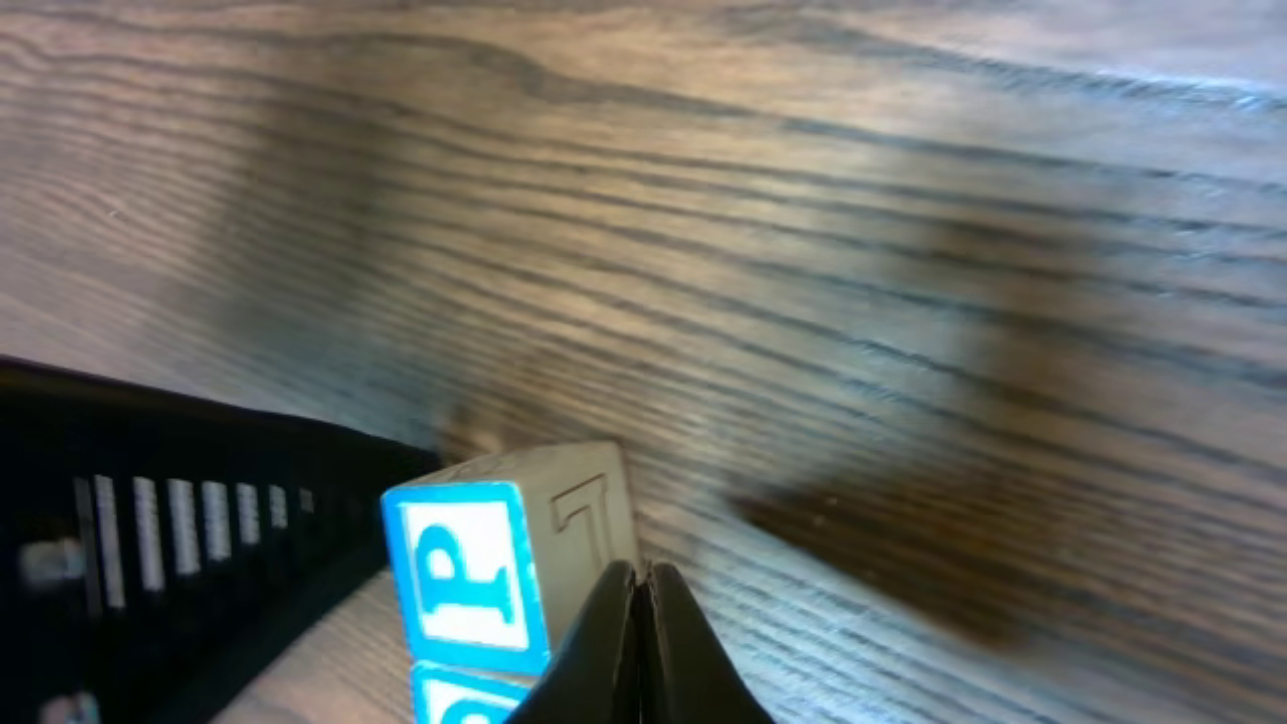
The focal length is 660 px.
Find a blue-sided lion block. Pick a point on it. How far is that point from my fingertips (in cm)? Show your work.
Where the fingertips would meet: at (635, 598), depth ≈ 9.5 cm
Blue-sided lion block: at (507, 529), depth ≈ 9.7 cm
Forward = object depth - fingertip depth = 9.7 - 9.5 = 0.2 cm
Right of the fingertips ≈ -1.9 cm
Down from the fingertips ≈ -0.9 cm
Straight-line distance = √(forward² + right² + down²) = √(0.2² + (-1.9)² + (-0.9)²) = 2.1 cm
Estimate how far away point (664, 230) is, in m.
0.113
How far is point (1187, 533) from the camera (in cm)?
8.3
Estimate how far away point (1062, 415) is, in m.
0.088
